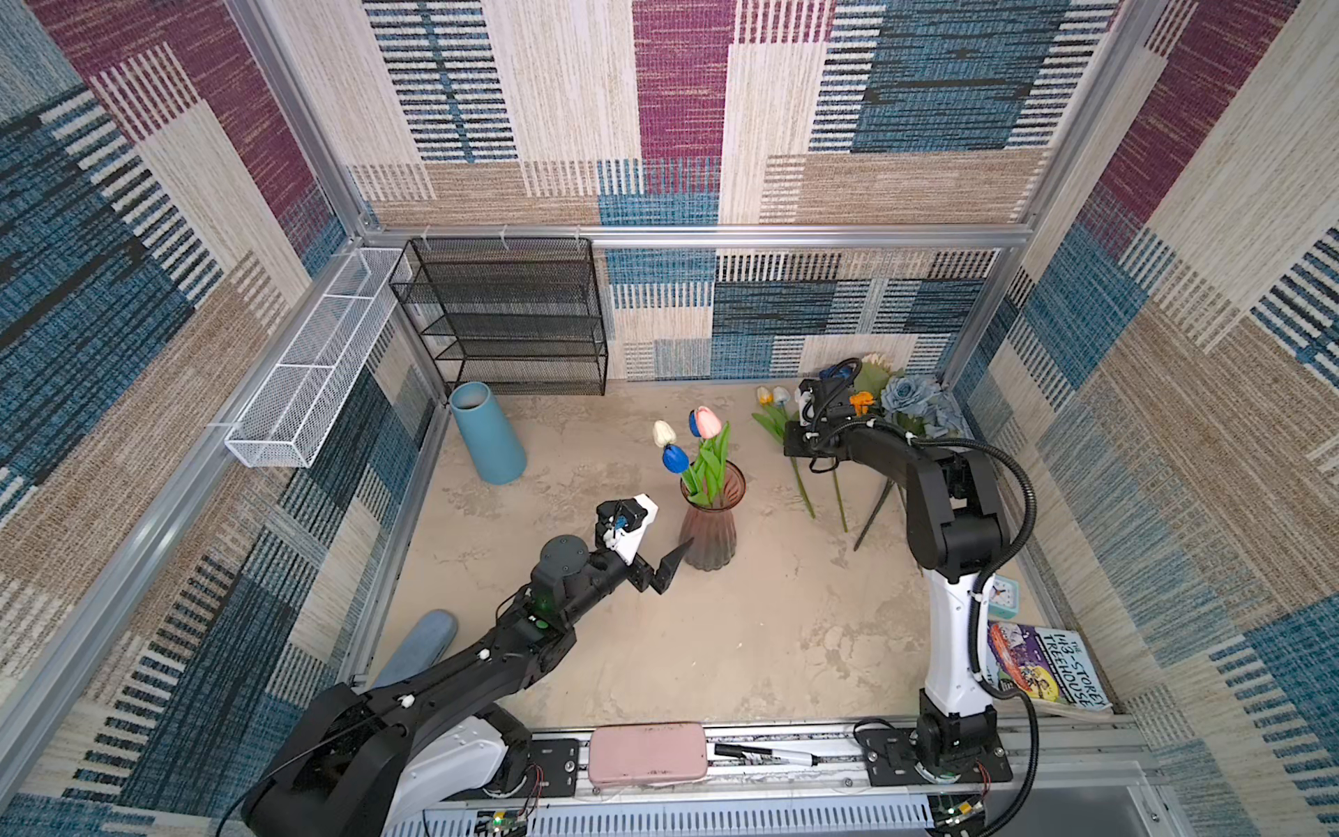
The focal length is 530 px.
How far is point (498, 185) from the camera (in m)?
0.905
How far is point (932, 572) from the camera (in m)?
0.627
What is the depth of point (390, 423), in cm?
105.5
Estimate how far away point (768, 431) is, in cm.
114.4
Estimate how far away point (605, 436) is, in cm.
114.2
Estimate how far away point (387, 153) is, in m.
0.859
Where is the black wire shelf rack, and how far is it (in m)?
(508, 315), 1.125 m
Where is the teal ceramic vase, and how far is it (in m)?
(485, 432), 0.920 m
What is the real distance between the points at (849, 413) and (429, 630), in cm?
77.0
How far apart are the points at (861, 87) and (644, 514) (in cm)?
72.1
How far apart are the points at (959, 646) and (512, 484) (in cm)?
81.1
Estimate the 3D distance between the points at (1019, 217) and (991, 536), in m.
0.703
